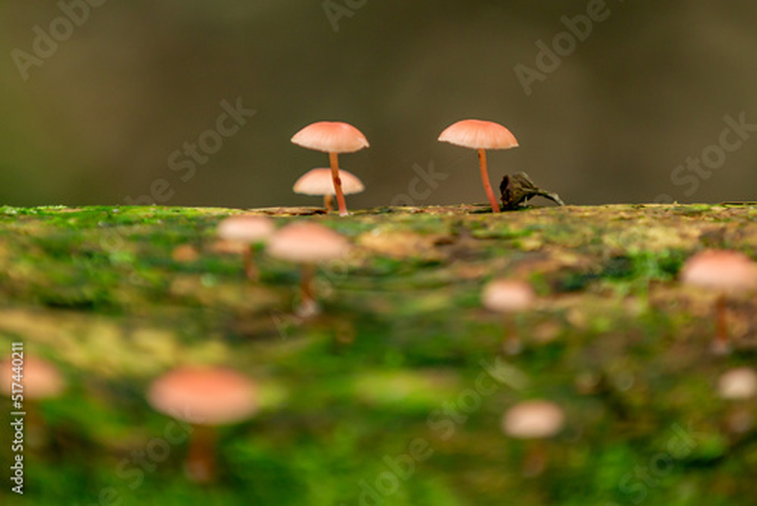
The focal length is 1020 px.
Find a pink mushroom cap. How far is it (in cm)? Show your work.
Position in the image: (479, 135)
Edges: (442, 132), (517, 140)
Size in pixels = √((517 - 442)² + (140 - 132)²) = 75 px
Physical size ≈ 1.1 cm
Depth = focal length × physical size / size in pixels = 1020 × 1.1 / 75 = 15.0 cm
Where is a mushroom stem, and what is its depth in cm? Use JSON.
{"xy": [338, 184], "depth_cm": 15.9}
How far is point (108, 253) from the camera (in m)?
0.129
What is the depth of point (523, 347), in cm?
12.1
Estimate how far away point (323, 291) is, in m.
0.124
